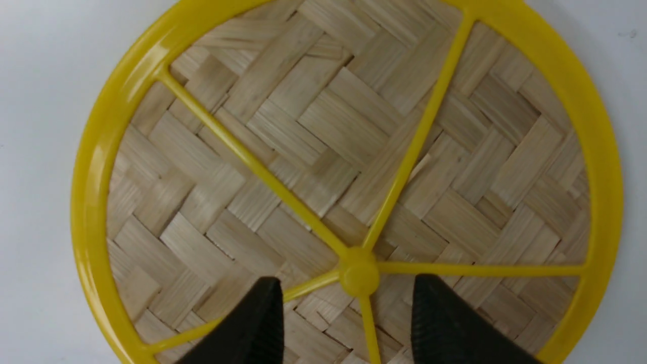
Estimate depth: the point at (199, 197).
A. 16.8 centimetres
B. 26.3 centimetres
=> A. 16.8 centimetres
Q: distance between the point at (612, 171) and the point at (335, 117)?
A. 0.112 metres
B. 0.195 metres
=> A. 0.112 metres
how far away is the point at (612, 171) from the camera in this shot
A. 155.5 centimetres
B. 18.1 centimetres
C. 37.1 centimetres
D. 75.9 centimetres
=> B. 18.1 centimetres
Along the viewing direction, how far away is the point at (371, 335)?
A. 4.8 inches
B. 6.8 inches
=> B. 6.8 inches
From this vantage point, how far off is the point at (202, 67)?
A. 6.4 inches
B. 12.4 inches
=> A. 6.4 inches
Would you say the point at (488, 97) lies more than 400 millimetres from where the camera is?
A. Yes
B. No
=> B. No
